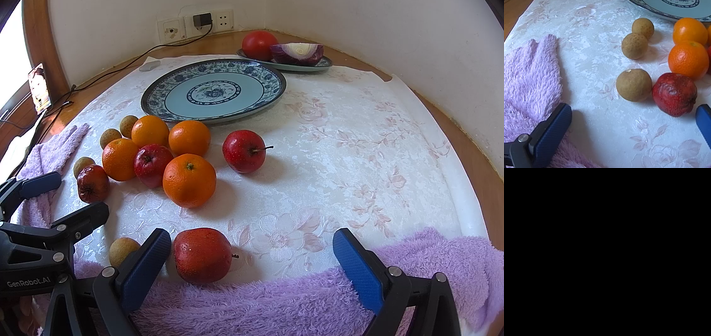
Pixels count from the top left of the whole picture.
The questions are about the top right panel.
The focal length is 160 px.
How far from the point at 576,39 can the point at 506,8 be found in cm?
26.0

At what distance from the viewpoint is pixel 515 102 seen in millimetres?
125

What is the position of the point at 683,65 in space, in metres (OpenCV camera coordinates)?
(0.055, -0.013, 0.102)

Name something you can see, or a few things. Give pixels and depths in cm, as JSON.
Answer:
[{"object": "wrinkled dark red fruit", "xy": [674, 94], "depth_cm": 9.2}, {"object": "purple towel", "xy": [513, 81], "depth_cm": 13.8}]

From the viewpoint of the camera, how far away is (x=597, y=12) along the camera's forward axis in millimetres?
190

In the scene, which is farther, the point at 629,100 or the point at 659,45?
the point at 659,45

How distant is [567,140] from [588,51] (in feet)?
0.291

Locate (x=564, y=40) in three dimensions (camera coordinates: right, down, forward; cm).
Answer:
(-5.2, -4.9, 17.0)

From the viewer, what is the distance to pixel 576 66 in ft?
0.484

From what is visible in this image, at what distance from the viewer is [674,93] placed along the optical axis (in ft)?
0.303

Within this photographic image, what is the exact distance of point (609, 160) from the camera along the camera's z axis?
0.101 metres

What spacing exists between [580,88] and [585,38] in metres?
0.062

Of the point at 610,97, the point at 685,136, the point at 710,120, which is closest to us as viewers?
the point at 710,120

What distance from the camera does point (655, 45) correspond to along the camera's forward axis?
148 millimetres

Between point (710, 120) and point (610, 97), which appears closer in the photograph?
point (710, 120)

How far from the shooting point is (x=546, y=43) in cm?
15.8

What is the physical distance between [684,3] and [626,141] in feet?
0.638

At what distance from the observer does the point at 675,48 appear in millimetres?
109
